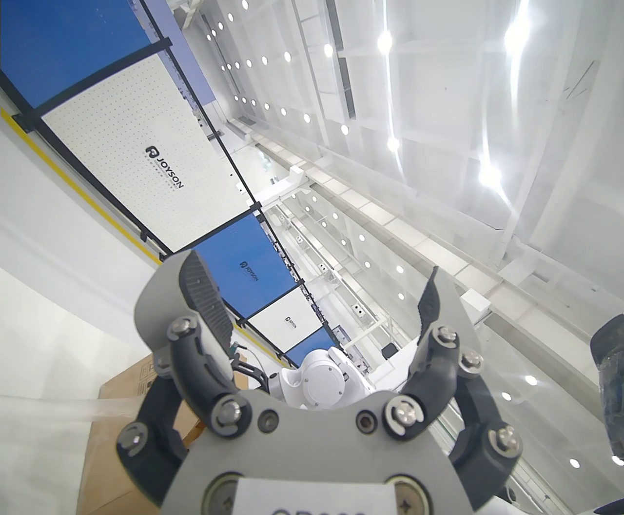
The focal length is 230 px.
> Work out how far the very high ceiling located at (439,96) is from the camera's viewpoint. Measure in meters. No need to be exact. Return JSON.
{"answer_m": 7.5}
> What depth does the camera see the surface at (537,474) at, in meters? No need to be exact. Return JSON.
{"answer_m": 7.2}
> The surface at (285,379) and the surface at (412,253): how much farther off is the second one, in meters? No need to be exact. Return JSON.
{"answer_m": 9.7}
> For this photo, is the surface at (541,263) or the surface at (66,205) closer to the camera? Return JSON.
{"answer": "surface at (66,205)"}
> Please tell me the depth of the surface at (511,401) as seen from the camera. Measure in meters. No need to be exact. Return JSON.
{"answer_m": 8.2}
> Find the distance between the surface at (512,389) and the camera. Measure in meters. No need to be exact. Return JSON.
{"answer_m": 8.1}
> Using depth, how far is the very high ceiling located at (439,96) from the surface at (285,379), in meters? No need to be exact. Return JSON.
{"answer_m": 9.9}
